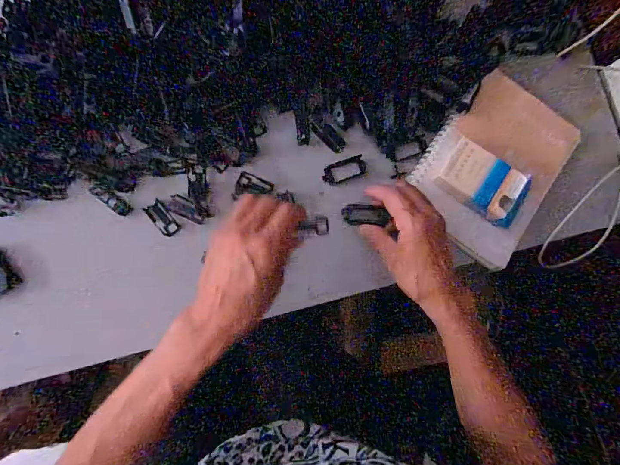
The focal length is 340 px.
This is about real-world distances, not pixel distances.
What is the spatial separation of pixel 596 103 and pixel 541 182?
0.160m

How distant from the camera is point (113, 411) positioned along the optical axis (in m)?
0.275

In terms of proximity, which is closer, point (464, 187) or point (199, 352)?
point (199, 352)

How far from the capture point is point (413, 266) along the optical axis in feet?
1.045

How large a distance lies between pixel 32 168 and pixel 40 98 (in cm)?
6.9

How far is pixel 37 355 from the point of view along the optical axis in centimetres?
35.5

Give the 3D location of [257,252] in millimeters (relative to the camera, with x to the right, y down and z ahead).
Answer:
(-40, 15, 263)

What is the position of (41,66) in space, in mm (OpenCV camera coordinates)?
(-253, -158, 330)

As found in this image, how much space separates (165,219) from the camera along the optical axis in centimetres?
36.6

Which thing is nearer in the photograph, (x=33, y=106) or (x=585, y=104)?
(x=33, y=106)

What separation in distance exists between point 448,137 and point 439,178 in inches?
2.33

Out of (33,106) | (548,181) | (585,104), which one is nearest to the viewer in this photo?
(33,106)

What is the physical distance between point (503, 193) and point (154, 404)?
0.386 meters

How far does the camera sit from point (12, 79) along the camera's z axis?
0.330 m

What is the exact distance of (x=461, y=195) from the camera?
36.5 centimetres

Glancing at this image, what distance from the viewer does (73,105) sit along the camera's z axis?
34.4cm

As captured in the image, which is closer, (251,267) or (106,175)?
(251,267)

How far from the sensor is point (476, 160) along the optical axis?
1.184ft

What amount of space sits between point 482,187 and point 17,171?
48.0 cm

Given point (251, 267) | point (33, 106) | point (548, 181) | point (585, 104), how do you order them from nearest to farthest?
point (251, 267) → point (33, 106) → point (548, 181) → point (585, 104)

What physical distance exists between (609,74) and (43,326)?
2.427 feet

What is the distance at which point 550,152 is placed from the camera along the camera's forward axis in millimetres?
401

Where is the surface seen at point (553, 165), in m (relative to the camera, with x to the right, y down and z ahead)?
(0.291, -0.080, 0.396)
